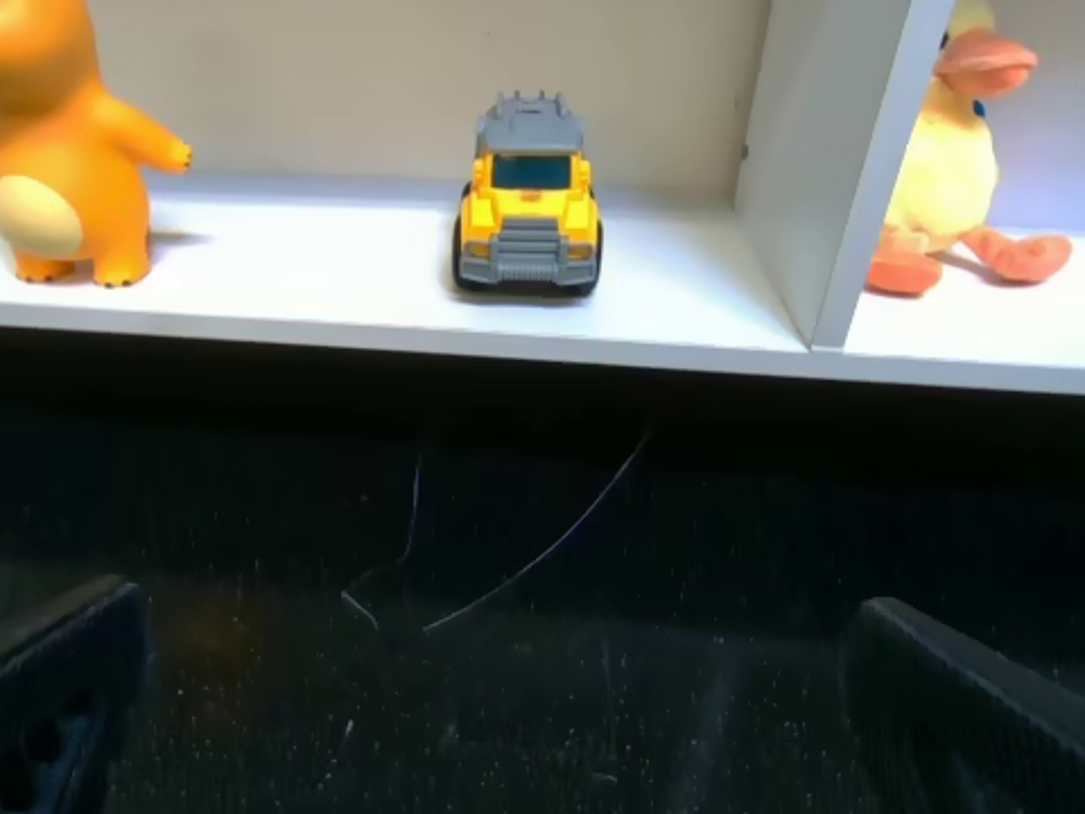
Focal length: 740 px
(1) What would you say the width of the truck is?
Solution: Approx. 54 mm.
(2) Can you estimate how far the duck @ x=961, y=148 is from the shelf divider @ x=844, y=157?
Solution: Approx. 104 mm.
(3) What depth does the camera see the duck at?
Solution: Approx. 319 mm.
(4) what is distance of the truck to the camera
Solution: Approx. 290 mm.
